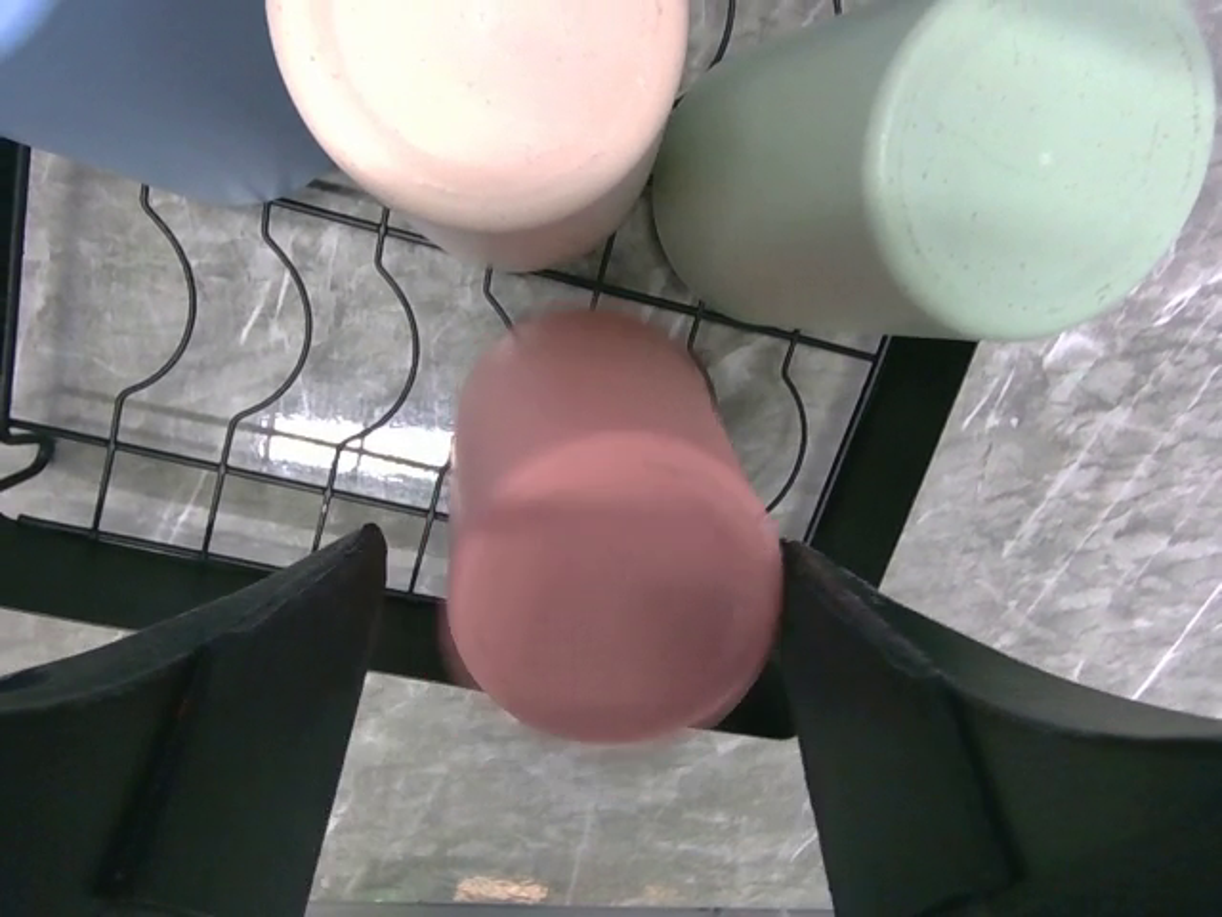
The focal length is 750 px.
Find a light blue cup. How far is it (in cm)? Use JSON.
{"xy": [163, 94], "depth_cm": 13.1}
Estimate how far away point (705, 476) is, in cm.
12.9
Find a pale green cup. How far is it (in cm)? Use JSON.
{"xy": [909, 167], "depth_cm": 11.8}
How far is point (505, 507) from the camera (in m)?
0.127
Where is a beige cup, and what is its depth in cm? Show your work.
Position in the image: (503, 123)
Endpoints: (316, 135), (659, 135)
Apparent span = 659 - 316 = 343 px
Real span ≈ 5.1 cm
Depth = focal length × real span / apparent span = 750 × 5.1 / 343 = 11.2 cm
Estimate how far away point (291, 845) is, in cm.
10.9
